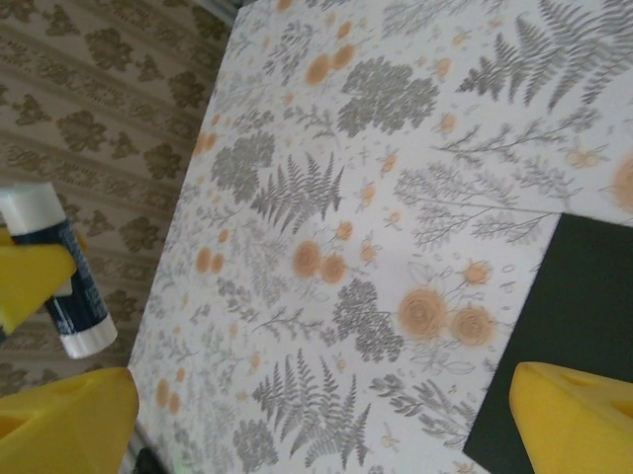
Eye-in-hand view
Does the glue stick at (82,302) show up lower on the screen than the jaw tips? no
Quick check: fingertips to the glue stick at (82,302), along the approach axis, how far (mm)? 94
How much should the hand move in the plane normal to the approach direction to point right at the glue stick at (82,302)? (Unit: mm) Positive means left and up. 121, -41
